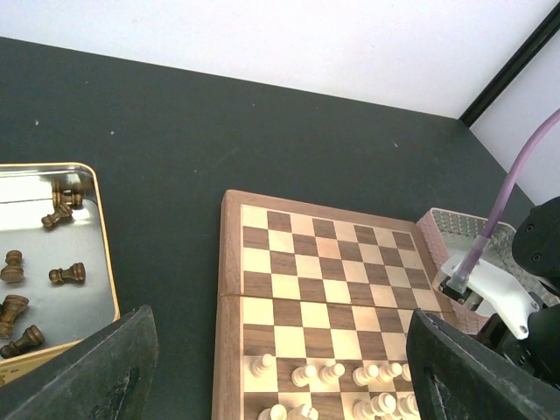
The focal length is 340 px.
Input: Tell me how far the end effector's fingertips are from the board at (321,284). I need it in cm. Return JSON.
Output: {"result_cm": 29.3}
